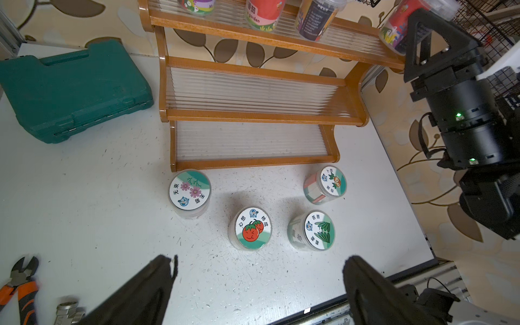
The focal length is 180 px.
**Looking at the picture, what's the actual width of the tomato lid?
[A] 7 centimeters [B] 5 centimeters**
[A]

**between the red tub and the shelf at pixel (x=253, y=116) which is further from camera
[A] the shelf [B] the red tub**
[A]

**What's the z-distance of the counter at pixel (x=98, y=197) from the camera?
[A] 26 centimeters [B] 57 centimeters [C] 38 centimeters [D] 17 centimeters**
[C]

